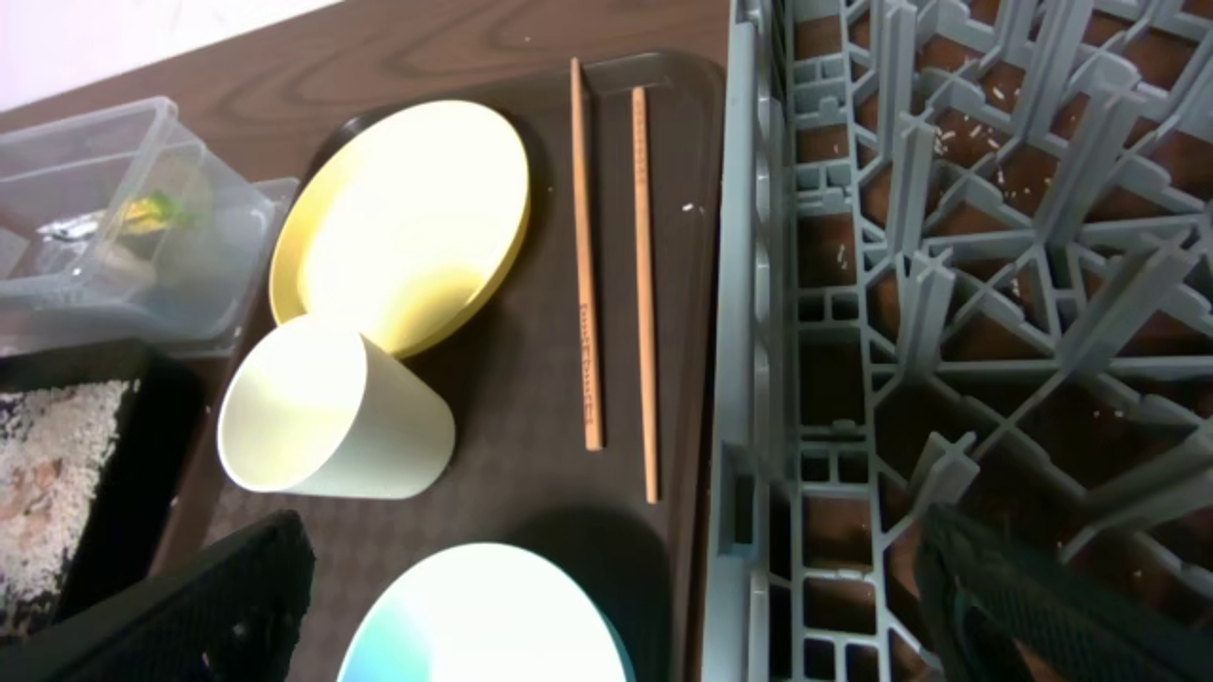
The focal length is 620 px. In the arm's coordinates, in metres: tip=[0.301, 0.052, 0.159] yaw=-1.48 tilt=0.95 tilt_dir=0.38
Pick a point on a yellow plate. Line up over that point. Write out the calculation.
Yellow plate: at (398, 247)
Going straight down, the gripper lands at: (703, 595)
Error right in the image ≈ -0.200 m
Error up in the image ≈ 0.212 m
Image right, in the arm's axes = (cos(yaw), sin(yaw)) = (cos(-1.48), sin(-1.48)) = (0.091, -0.996)
Image up, in the arm's axes = (-sin(yaw), cos(yaw)) = (0.996, 0.091)
Move = error right × image right + error up × image up = -0.200 × (0.091, -0.996) + 0.212 × (0.996, 0.091) = (0.193, 0.218) m
Goal = tip + move = (0.301, 0.052) + (0.193, 0.218) = (0.494, 0.270) m
Distance to move = √(0.193² + 0.218²) = 0.291 m
Lined up already (within 0.02 m)? 0.291 ≥ 0.02, so no
